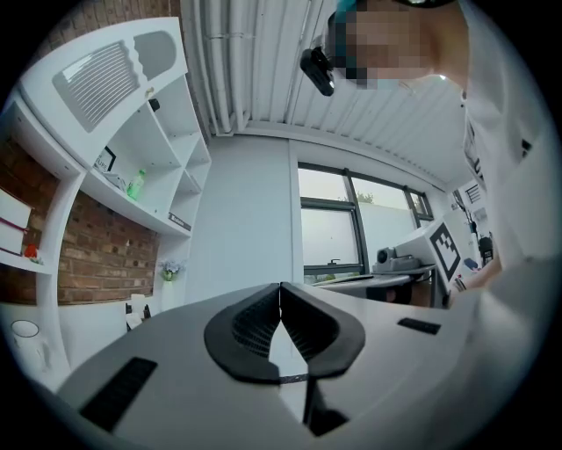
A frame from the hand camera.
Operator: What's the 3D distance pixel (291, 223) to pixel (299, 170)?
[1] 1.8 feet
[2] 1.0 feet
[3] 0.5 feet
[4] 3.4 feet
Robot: [4]
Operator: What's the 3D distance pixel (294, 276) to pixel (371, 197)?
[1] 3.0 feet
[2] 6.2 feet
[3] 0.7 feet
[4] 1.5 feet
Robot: [2]
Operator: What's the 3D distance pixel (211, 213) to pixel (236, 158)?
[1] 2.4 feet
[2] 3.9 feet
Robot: [1]
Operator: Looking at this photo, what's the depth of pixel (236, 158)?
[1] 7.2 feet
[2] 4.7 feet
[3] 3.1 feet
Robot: [2]
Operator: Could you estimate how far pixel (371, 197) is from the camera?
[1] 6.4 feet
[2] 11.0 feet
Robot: [1]
